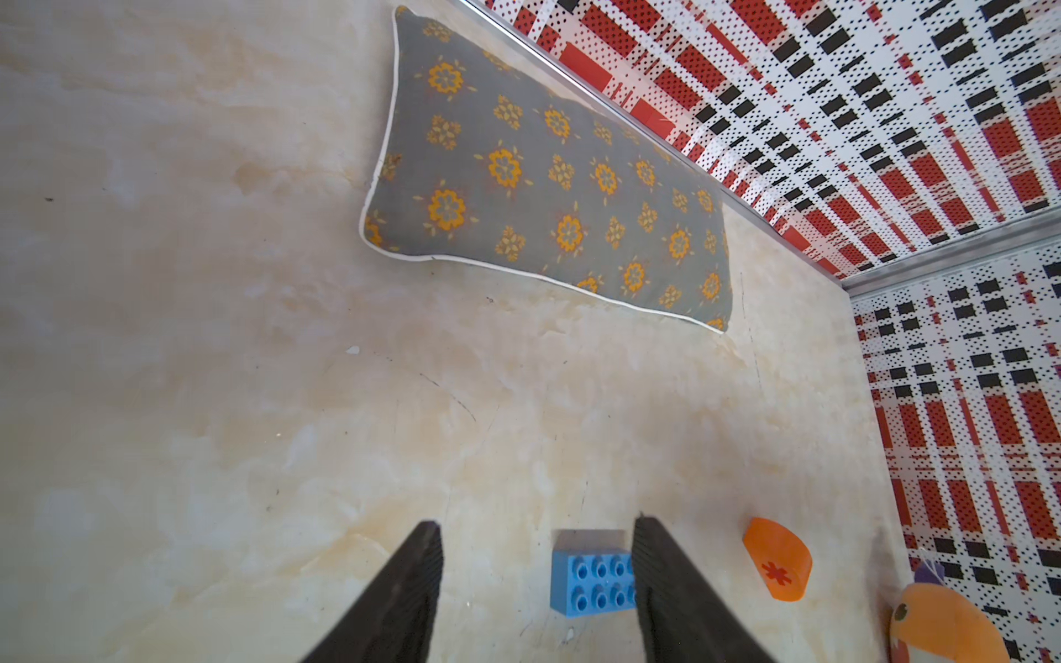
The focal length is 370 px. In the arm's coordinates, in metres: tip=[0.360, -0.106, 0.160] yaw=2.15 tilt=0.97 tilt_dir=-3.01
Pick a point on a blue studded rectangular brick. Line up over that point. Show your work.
Blue studded rectangular brick: pixel (591, 574)
Spot straight below the gripper: (395, 508)
Offset right in the picture ≈ 0.126 m
Offset up in the picture ≈ -0.039 m
Picture right, in the arm's axes = (cos(yaw), sin(yaw)) = (cos(2.15), sin(2.15)) = (-0.547, 0.837)
Picture up, in the arm's axes = (-sin(yaw), cos(yaw)) = (-0.837, -0.547)
Move = offset right * picture right + offset up * picture up = 0.126 * (-0.547, 0.837) + (-0.039) * (-0.837, -0.547) = (-0.036, 0.127) m
New position = tip + move = (0.360, -0.106) + (-0.036, 0.127) = (0.324, 0.021) m
Distance to move = sqrt((-0.036)^2 + 0.127^2) = 0.132 m
Lined up before moving (within 0.02 m)? 0.132 >= 0.02, so no
